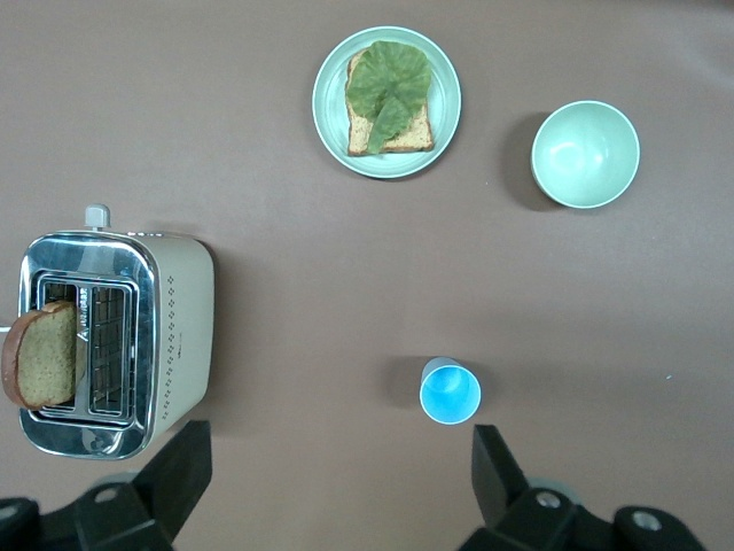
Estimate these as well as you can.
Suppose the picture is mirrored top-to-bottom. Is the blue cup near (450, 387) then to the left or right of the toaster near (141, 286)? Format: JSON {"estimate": "right"}
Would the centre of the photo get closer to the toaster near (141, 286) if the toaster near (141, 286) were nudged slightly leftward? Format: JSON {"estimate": "no"}
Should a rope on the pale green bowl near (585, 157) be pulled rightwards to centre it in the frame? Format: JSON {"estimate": "no"}
